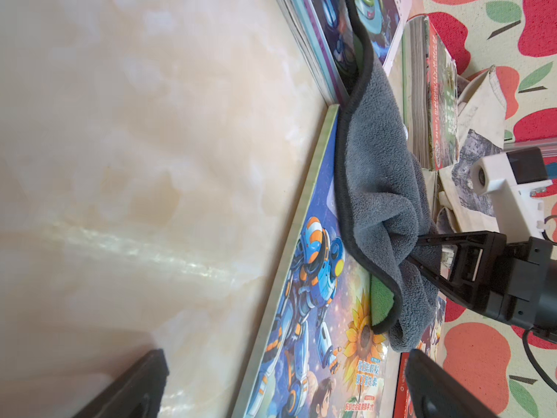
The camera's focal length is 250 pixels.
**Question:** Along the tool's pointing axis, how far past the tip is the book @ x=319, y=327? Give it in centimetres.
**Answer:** 5.9cm

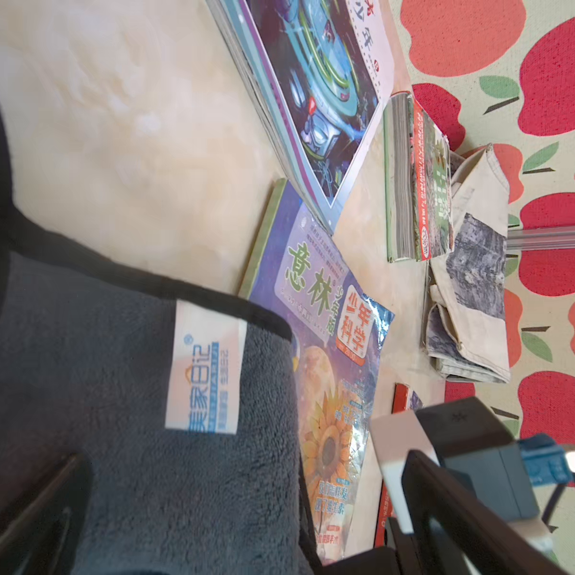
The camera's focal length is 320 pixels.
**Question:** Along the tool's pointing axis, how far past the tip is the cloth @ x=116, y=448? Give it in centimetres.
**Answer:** 1.0cm

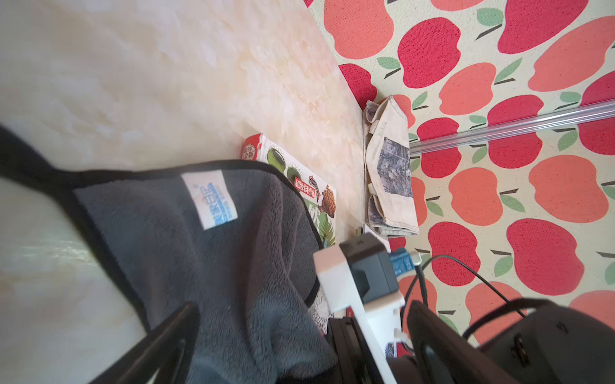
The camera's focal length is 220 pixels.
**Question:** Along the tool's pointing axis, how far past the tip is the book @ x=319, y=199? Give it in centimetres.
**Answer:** 20.1cm

